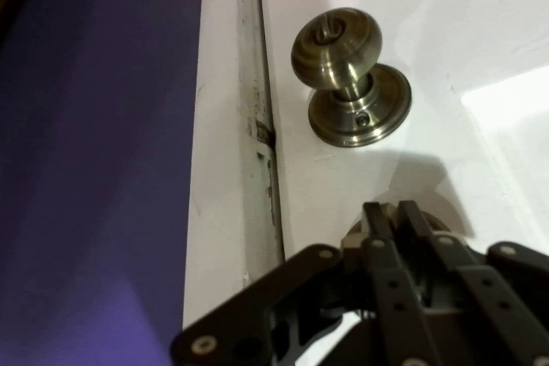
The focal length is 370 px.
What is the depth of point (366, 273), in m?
0.104
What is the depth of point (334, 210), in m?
0.214
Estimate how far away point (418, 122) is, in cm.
22.7
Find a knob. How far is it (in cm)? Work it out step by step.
Pixel: (359, 105)
Edges: (313, 18), (378, 139)
Span in the image = sqrt((378 - 313)^2 + (139 - 18)^2) = 137 px
True span: about 7.8 cm
Distance from the camera = focal length * true span / span in the image = 370 * 7.8 / 137 = 21.1 cm
